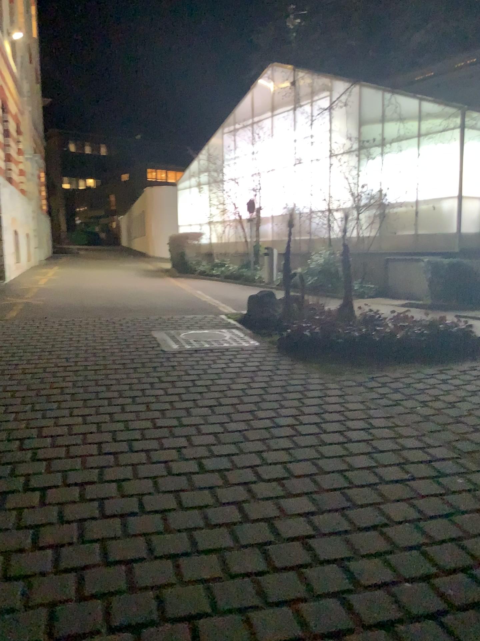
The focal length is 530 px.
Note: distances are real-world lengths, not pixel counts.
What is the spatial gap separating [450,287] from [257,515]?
117 inches

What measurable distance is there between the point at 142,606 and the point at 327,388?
123 inches

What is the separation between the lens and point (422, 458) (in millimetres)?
3348

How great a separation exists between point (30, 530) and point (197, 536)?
2.58 feet

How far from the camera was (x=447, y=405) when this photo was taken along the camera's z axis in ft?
14.2

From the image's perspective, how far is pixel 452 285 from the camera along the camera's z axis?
4.66m

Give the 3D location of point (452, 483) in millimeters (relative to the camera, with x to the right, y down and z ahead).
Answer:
(1218, 967, 3020)

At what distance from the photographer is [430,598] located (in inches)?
82.2

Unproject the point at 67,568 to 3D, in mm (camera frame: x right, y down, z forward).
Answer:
(-716, 1063, 2211)

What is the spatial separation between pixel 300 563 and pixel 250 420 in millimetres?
1746

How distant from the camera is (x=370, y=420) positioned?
4016mm

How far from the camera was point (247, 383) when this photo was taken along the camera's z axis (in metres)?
4.97

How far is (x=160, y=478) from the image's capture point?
3037 millimetres

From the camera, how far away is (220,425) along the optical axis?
3.89 metres

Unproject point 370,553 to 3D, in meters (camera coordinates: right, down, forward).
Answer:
(0.59, 1.07, 2.37)

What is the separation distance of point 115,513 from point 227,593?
809 millimetres

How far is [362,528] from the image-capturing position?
2564 millimetres
